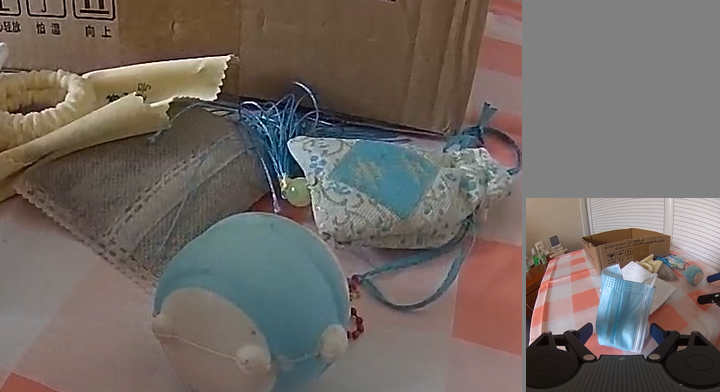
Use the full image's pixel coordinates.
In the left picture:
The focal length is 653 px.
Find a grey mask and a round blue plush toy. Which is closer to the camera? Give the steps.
Grey mask: at (138, 198), depth ≈ 21.0 cm
Round blue plush toy: at (252, 311), depth ≈ 14.1 cm
Depths: 14.1 < 21.0
Answer: round blue plush toy
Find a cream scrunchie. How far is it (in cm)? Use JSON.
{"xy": [33, 98], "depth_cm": 23.8}
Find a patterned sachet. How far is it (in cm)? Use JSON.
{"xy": [404, 198], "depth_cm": 20.3}
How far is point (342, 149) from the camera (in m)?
0.215
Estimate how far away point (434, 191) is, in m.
0.206
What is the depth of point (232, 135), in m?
0.234
